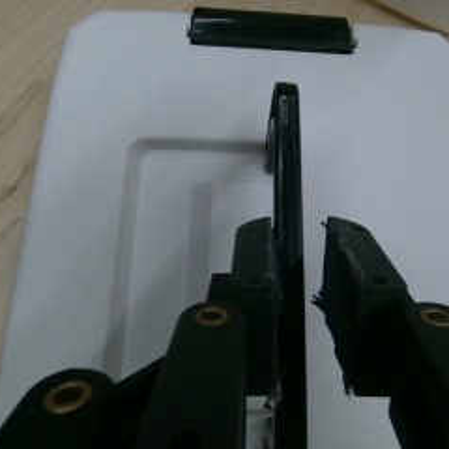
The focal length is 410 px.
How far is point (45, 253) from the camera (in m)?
0.140
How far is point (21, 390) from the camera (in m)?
0.127
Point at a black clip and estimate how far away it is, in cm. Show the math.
Pixel: (270, 28)
Edges: (190, 25), (352, 35)
Span in the image = √((352 − 190)² + (35 − 25)²) = 162 px
True span ≈ 6.9 cm
Depth = focal length × true span ÷ span in the image = 410 × 6.9 ÷ 162 = 17.5 cm
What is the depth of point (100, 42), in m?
0.166
